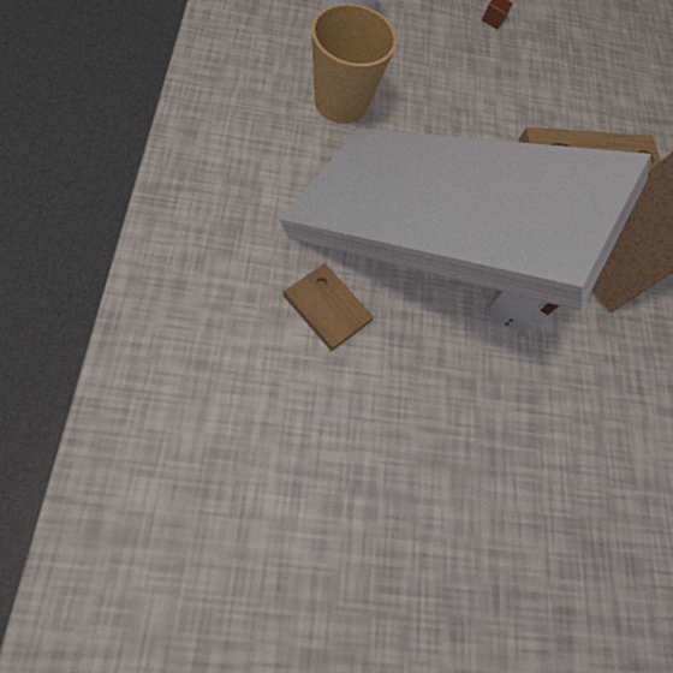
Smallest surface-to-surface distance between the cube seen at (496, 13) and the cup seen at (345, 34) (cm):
19.2
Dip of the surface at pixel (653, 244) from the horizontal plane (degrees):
69
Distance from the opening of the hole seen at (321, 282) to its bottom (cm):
0.5
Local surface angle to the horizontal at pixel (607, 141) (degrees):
0
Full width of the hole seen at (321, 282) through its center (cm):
1.0
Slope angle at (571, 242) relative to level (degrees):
31
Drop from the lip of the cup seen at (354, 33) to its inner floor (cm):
7.4
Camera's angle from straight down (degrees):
23
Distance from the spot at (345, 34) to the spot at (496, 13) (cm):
21.6
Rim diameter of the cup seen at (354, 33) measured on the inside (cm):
7.2
